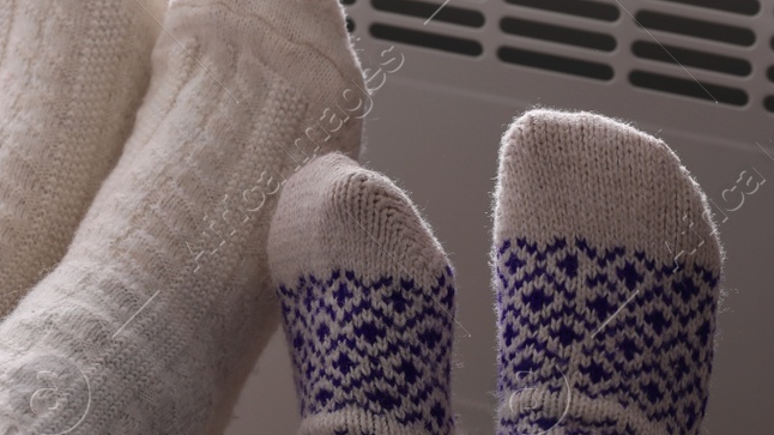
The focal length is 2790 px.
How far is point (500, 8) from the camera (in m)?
1.060
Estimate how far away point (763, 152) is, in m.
1.041
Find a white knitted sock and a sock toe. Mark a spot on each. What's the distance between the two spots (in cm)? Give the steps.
White knitted sock: at (158, 269), depth ≈ 105.0 cm
Sock toe: at (602, 188), depth ≈ 104.9 cm
Offset in the image plane ≈ 16.9 cm
Depth offset = 105.0 - 104.9 = 0.1 cm
Total distance = √(offset in the image plane² + depth offset²) = √(16.9² + 0.1²) = 16.9 cm
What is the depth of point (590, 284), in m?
1.064
